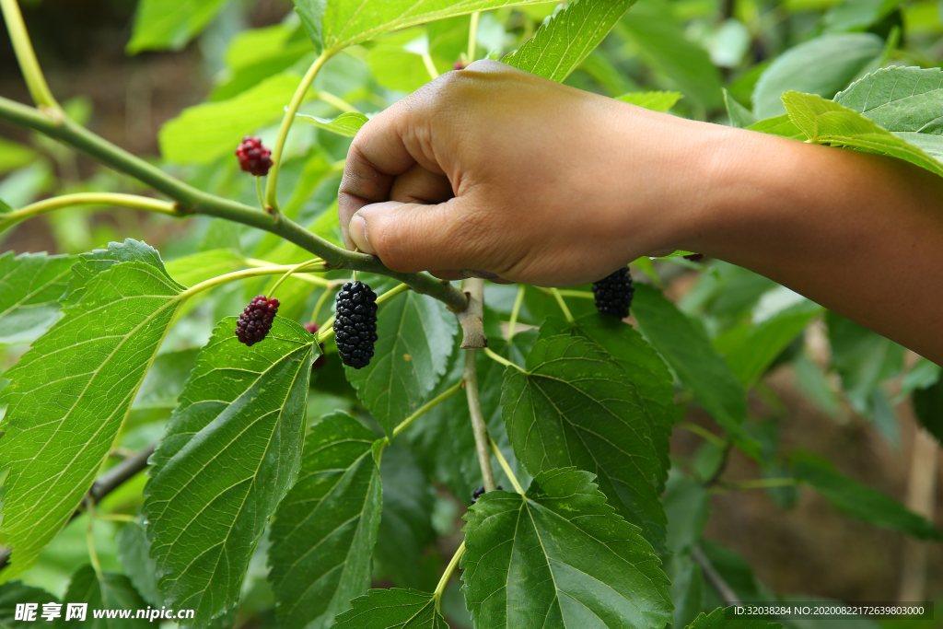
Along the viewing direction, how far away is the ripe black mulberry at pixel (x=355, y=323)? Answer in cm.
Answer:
Looks like 21.6 centimeters.
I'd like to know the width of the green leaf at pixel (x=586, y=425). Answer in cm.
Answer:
Maybe 4.5 centimeters.
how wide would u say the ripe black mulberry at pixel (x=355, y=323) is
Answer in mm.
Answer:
Maybe 13 millimeters.
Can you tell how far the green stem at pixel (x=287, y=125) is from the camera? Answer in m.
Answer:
Looks like 0.197 meters.
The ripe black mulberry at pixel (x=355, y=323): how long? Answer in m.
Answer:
Looks like 0.026 meters.
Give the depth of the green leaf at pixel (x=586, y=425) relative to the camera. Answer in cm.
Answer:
I'd estimate 23.8 centimeters.
